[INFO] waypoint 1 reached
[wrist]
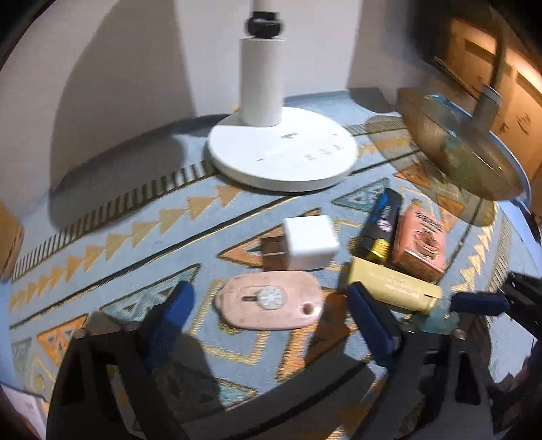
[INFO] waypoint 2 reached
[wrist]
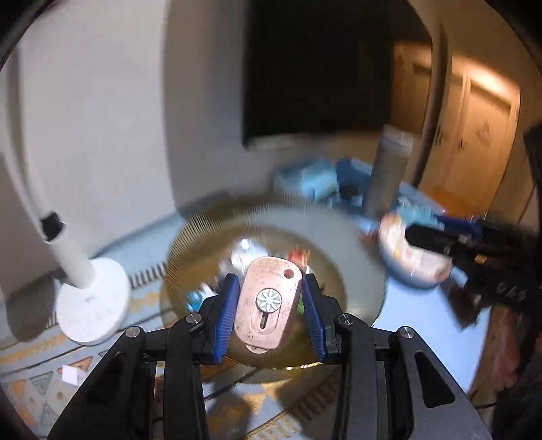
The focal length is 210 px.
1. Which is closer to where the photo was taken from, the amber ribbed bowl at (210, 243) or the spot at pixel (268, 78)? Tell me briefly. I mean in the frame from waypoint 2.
The spot at pixel (268, 78) sits closer.
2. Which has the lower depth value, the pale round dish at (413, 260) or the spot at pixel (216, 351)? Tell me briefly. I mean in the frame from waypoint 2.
It's the spot at pixel (216, 351).
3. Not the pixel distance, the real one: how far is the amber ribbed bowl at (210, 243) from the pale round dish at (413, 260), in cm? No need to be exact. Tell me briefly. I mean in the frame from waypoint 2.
Approximately 37cm.
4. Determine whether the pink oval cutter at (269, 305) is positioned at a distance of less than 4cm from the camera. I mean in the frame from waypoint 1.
No.
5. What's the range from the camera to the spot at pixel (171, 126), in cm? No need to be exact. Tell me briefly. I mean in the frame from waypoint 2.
Roughly 28cm from the viewpoint.
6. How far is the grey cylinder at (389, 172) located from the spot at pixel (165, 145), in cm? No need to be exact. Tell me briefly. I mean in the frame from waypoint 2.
Roughly 41cm.
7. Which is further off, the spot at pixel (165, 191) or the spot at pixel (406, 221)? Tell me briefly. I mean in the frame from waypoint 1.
The spot at pixel (165, 191) is further.
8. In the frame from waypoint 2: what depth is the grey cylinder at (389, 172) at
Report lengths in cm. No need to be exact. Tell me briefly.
Estimated at 35cm.
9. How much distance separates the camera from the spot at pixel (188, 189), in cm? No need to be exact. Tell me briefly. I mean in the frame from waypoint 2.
The camera is 36cm from the spot at pixel (188, 189).
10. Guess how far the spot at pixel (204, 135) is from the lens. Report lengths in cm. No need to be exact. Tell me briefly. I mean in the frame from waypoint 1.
Roughly 23cm.
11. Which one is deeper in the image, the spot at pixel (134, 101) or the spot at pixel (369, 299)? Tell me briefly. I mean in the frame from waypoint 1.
The spot at pixel (134, 101), by depth.
